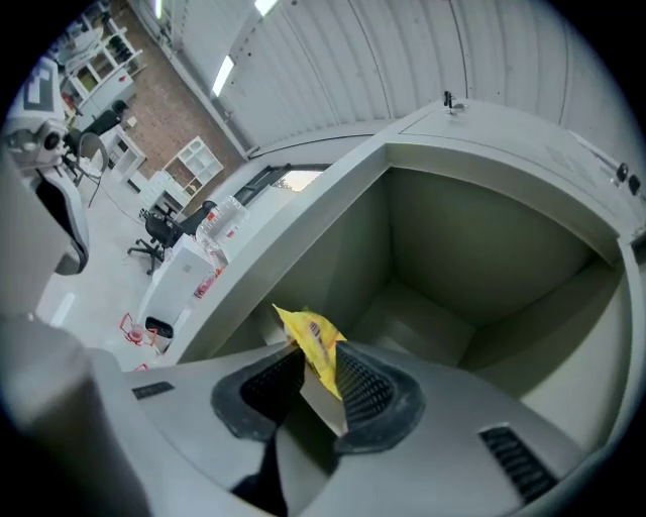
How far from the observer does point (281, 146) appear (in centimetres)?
235.4

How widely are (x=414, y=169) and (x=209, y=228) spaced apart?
4.130ft

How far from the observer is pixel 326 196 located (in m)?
0.113

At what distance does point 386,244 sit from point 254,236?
255mm

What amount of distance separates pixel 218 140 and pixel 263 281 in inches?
174.97

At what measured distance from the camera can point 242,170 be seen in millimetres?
3152

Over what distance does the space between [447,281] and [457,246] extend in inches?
4.49

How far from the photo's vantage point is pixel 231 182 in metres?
3.028

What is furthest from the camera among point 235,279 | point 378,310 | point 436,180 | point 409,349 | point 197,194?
point 197,194

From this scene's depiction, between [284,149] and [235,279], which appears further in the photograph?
[284,149]

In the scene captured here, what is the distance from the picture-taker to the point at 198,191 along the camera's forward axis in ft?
9.573

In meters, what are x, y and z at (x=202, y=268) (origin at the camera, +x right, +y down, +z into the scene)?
(-0.915, 0.048, 0.980)

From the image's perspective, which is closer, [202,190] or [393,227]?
[393,227]

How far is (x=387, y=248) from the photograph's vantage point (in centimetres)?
30.8

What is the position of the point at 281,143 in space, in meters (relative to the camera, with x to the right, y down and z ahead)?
(-0.802, -2.243, 2.428)

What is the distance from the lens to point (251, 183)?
118.19 inches

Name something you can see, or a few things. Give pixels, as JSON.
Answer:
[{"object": "yellow packet", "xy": [314, 338]}]

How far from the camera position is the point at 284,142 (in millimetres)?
2366
